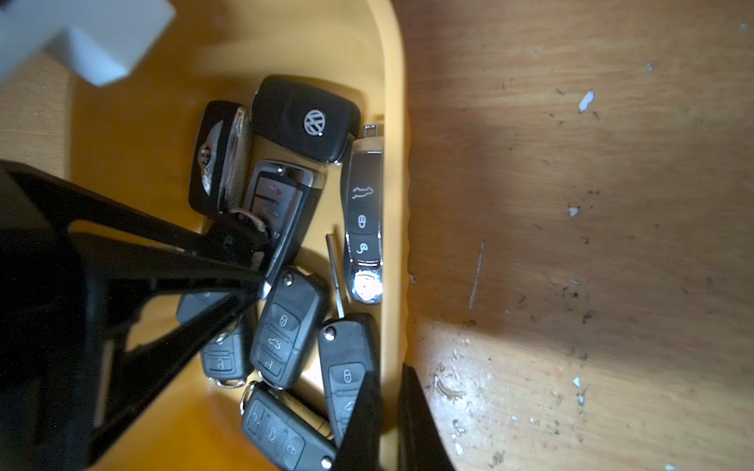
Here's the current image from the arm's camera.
To touch the black flip car key located at x=304, y=118, the robot must shift its gripper 2in to the left, 3in up and 3in forward.
